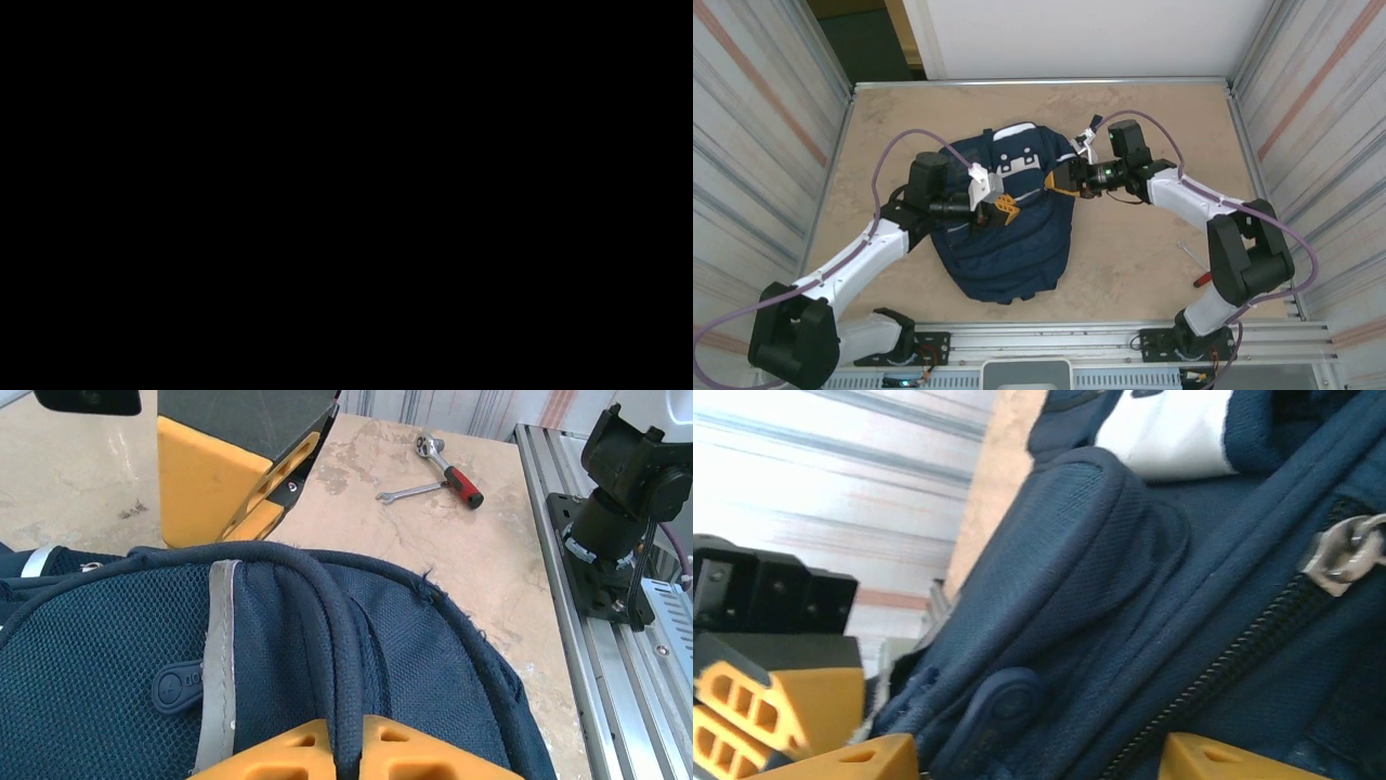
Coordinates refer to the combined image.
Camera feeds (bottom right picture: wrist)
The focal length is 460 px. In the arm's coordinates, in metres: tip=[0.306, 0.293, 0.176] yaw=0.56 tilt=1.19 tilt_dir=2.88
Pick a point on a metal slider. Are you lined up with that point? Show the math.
Metal slider: pixel (1355, 546)
Spot straight below the gripper: (1046, 764)
Offset right in the image ≈ 0.051 m
Offset up in the image ≈ 0.036 m
Image right, in the arm's axes = (cos(yaw), sin(yaw)) = (cos(0.56), sin(0.56)) = (0.847, 0.531)
Image up, in the arm's axes = (-sin(yaw), cos(yaw)) = (-0.531, 0.847)
Move = offset right × image right + offset up × image up = 0.051 × (0.847, 0.531) + 0.036 × (-0.531, 0.847) = (0.024, 0.058) m
Target = tip + move = (0.306, 0.293) + (0.024, 0.058) = (0.330, 0.351) m
Length of the move = √(0.024² + 0.058²) = 0.063 m
Lined up (within 0.02 m)? 0.063 ≥ 0.02, so no
